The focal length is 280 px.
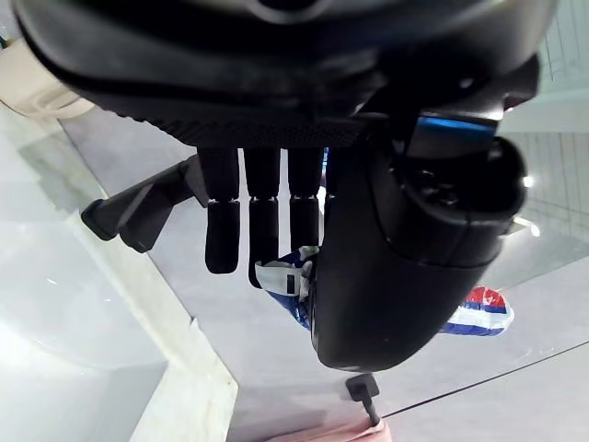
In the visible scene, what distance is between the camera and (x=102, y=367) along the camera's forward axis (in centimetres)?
36.2

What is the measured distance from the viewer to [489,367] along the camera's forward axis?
55.0 centimetres

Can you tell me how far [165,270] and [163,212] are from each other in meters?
0.157

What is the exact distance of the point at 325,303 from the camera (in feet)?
0.280

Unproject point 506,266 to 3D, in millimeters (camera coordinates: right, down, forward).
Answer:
(359, 64, 501)

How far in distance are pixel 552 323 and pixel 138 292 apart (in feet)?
2.352

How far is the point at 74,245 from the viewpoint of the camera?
1.093 ft

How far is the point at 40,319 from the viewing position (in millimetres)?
334

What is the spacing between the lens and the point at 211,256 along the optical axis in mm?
152

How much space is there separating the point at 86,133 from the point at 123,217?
192 millimetres

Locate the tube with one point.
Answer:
(479, 313)

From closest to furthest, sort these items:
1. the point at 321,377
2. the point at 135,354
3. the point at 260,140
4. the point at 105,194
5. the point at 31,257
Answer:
1. the point at 260,140
2. the point at 31,257
3. the point at 135,354
4. the point at 105,194
5. the point at 321,377

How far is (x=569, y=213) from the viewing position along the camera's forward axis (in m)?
0.475

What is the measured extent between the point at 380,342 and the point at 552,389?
75.0 cm

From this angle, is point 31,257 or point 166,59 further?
point 31,257

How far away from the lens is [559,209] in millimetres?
474

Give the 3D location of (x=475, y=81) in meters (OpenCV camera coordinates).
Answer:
(0.027, -0.024, 0.044)

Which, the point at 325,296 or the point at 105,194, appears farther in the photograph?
the point at 105,194
